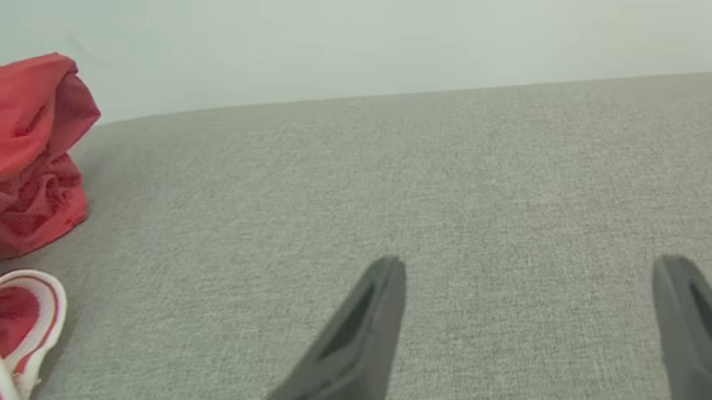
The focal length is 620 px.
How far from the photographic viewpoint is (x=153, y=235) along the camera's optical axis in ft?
1.125

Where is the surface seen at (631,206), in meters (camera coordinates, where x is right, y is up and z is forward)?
(0.125, -0.002, 0.267)

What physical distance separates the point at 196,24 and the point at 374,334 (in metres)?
0.579

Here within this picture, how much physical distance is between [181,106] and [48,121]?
11.46 inches

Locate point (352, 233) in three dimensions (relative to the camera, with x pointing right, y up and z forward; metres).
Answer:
(-0.001, -0.016, 0.300)

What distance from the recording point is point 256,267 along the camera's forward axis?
0.296 metres

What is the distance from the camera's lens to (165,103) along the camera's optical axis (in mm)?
668

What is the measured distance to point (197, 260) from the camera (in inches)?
12.33

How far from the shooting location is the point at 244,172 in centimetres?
38.8

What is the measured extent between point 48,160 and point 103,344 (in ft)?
0.493

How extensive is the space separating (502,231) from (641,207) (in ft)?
0.216

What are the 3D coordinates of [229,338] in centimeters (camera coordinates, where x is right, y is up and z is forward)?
(-4.9, -5.5, 26.1)

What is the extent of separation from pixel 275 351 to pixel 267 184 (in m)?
0.136

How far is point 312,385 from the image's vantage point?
8.4 centimetres

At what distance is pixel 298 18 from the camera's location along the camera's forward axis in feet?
1.991

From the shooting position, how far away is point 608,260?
24.1 centimetres

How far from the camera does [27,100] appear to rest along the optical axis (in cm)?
37.8

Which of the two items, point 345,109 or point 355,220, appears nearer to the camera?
point 355,220

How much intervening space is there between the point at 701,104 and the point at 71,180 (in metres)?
0.374

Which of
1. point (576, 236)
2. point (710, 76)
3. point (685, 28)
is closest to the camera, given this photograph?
point (576, 236)

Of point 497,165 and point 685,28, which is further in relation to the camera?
point 685,28

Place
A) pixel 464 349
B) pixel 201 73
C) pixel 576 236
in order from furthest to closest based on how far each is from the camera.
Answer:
pixel 201 73 > pixel 576 236 > pixel 464 349

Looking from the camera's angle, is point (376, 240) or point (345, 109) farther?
point (345, 109)
